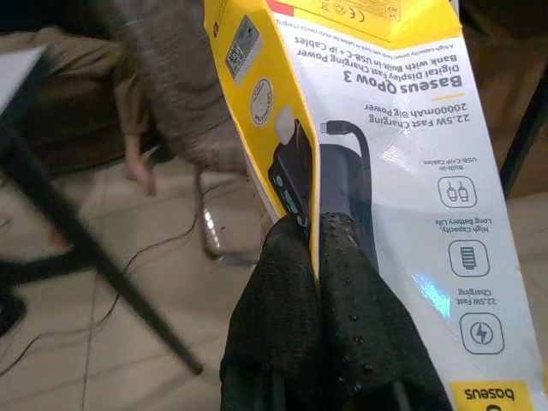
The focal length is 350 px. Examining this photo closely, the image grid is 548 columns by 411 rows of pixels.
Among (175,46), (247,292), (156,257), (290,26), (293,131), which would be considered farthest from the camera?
(156,257)

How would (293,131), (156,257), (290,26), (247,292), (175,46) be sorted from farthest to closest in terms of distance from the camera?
1. (156,257)
2. (175,46)
3. (290,26)
4. (293,131)
5. (247,292)

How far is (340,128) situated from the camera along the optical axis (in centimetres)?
12.0

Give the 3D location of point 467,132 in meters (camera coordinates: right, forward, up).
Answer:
(0.068, 0.123, 0.026)

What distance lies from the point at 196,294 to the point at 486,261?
895 millimetres

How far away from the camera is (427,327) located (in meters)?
0.106

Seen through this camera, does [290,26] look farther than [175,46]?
No

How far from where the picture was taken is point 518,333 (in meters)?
0.102

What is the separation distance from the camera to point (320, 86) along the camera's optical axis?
0.122m

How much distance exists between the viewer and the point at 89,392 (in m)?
0.804

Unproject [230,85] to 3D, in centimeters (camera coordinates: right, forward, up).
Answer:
(-1.6, 12.2, 4.2)

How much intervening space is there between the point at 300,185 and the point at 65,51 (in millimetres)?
1296

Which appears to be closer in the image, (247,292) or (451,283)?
(247,292)

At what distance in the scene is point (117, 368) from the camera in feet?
2.723

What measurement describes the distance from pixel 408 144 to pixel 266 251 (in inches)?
3.03

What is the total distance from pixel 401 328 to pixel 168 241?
1.068m

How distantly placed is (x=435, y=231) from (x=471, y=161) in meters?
0.029

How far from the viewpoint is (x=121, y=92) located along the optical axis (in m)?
1.102

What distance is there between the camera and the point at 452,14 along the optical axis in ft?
0.456

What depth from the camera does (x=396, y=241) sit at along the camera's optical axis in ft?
0.375

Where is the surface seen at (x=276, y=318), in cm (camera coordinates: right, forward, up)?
(0.0, 6.0, -2.0)

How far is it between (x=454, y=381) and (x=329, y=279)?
67mm
